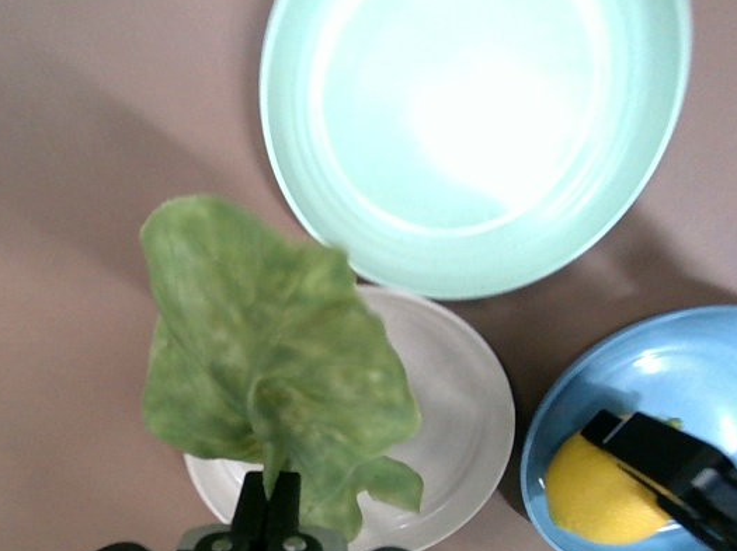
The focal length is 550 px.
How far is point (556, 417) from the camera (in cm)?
33.2
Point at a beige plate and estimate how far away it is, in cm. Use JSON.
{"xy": [463, 408], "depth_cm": 33.6}
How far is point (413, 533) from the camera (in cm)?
36.1
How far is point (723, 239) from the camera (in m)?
0.301
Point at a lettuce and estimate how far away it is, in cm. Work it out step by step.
Pixel: (267, 366)
Opposite edges: (150, 370), (404, 366)
Span in pixels = sqrt((404 - 150)^2 + (370 - 366)^2) = 254 px
True span: about 7.7 cm
Depth = focal length * true span / span in pixels = 550 * 7.7 / 254 = 16.7 cm
